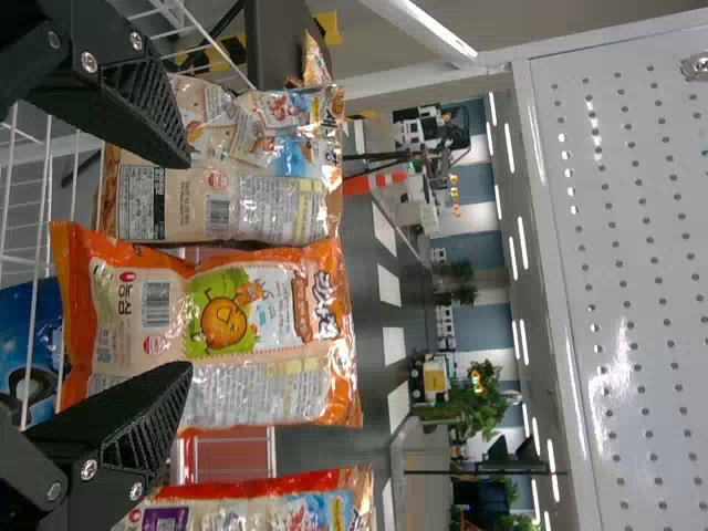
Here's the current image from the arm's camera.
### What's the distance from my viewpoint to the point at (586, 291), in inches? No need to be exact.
14 in

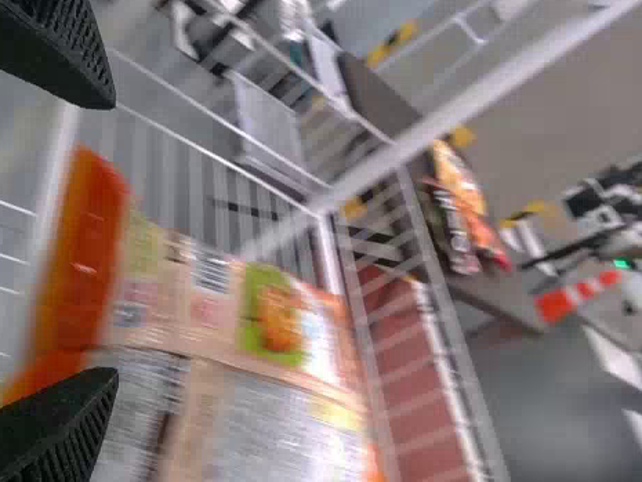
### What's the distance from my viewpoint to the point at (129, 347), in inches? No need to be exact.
9 in

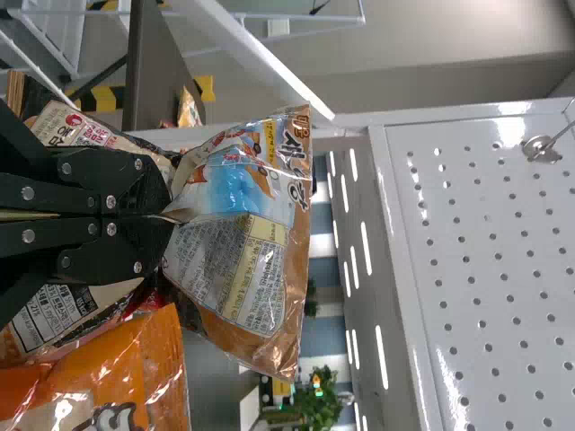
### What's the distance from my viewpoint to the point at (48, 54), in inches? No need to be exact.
68 in

